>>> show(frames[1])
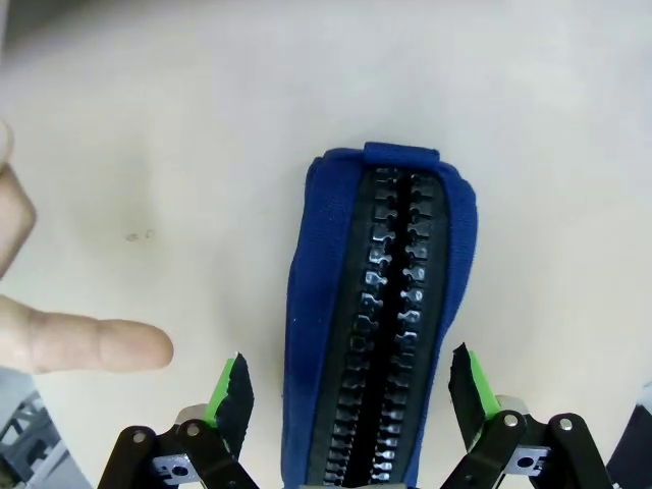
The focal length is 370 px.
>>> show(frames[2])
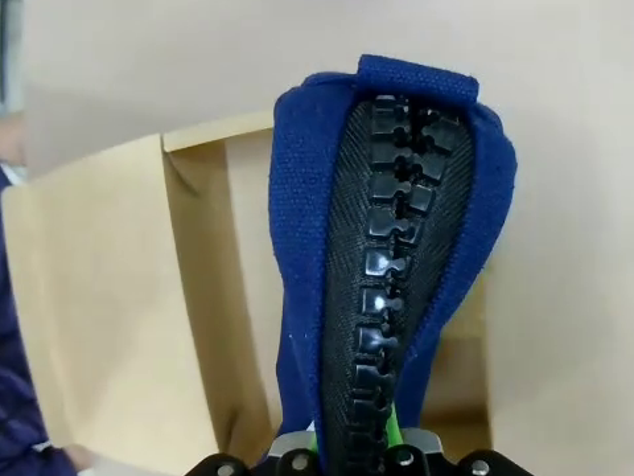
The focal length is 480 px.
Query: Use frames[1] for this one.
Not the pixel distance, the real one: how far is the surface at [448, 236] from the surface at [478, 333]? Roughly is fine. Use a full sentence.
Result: From the surface at [448, 236] to the surface at [478, 333] it is 5 in.
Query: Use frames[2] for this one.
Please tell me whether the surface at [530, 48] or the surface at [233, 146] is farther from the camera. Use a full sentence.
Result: Of the pair the surface at [530, 48] and the surface at [233, 146], the one farther out is the surface at [233, 146].
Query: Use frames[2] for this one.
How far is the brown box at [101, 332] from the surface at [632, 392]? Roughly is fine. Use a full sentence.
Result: Measured point to point, the brown box at [101, 332] and the surface at [632, 392] are 16 in apart.
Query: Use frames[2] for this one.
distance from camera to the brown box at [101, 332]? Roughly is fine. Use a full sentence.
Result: The camera sees the brown box at [101, 332] at a depth of 13 in.
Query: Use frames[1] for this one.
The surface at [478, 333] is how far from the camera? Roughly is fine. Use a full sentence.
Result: The z-distance from the camera to the surface at [478, 333] is 9 in.
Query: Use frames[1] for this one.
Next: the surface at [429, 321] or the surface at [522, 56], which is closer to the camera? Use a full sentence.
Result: Comparing the surface at [429, 321] with the surface at [522, 56], the nearer to the camera is the surface at [429, 321].
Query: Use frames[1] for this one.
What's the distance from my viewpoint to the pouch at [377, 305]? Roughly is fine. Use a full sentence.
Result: The estimated depth of the pouch at [377, 305] from the camera is 5 in.
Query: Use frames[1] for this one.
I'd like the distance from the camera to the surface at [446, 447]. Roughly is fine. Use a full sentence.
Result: The range from the camera to the surface at [446, 447] is 10 in.
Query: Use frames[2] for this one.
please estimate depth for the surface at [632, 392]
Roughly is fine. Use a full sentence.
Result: The surface at [632, 392] has a depth from the camera of 12 in.
